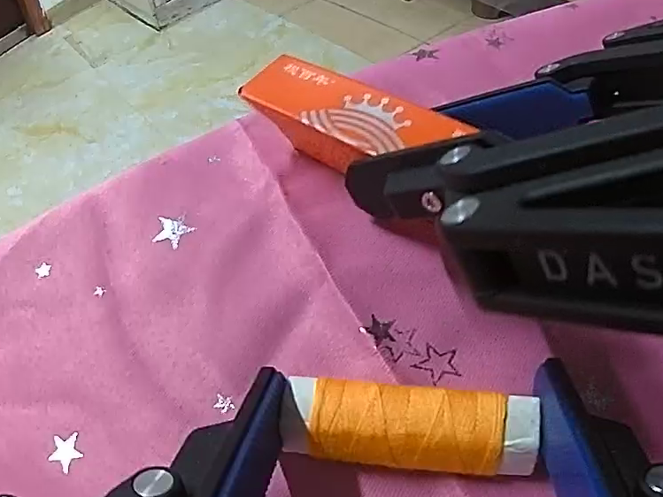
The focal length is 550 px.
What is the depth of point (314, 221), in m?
0.162
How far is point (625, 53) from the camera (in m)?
0.130
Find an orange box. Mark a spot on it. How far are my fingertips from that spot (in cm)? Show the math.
Where the fingertips would meet: pixel (407, 384), depth ≈ 13.1 cm
Orange box: pixel (338, 120), depth ≈ 15.6 cm
Forward = object depth - fingertip depth = 15.6 - 13.1 = 2.5 cm
Right of the fingertips ≈ -2.0 cm
Down from the fingertips ≈ -7.1 cm
Total distance = sqrt(forward^2 + right^2 + down^2) = sqrt(2.5^2 + (-2.0)^2 + (-7.1)^2) = 7.8 cm
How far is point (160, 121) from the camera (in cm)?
137.6
